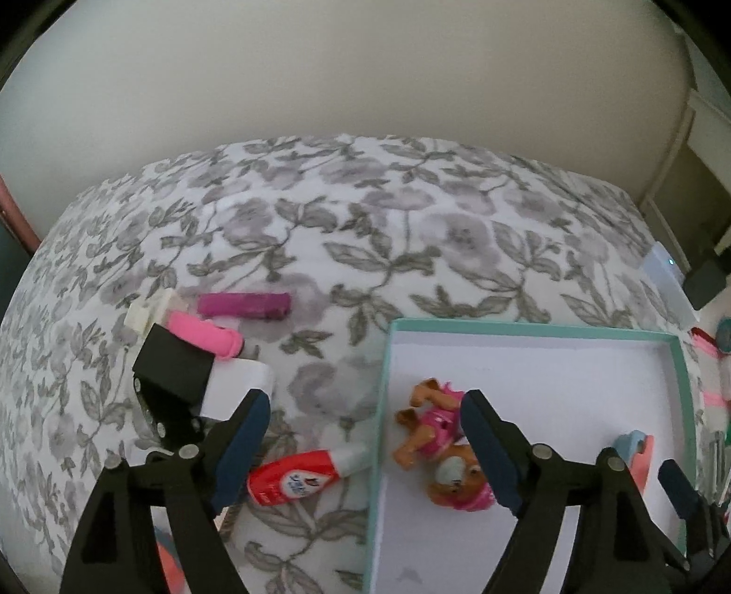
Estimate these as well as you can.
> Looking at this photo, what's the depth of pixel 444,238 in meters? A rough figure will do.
Close to 0.25 m.
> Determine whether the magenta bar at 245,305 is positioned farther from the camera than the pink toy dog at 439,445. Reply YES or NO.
YES.
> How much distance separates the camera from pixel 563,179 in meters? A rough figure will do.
About 0.32 m.
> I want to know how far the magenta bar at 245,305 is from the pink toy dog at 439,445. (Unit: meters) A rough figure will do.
roughly 0.17 m
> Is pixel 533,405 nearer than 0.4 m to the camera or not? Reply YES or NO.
YES.
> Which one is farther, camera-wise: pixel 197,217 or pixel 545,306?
Pixel 197,217 sits farther back.
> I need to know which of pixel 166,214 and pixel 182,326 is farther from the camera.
pixel 166,214
